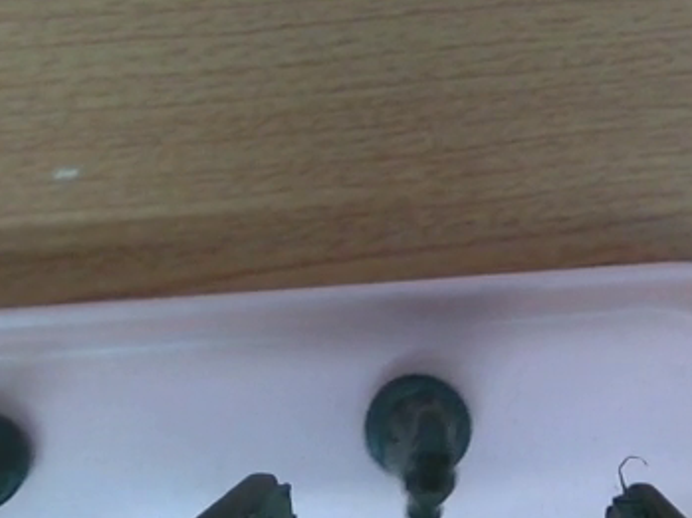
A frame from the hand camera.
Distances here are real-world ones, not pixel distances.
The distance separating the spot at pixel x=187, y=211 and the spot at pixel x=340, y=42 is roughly 3.7 cm.
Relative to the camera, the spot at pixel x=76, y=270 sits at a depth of 13.2 cm.
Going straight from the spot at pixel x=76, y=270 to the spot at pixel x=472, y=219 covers 6.5 cm.
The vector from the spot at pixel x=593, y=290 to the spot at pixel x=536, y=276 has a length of 1.1 cm.
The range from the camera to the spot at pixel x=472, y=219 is 12.9 cm.
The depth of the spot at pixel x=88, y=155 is 13.0 cm.
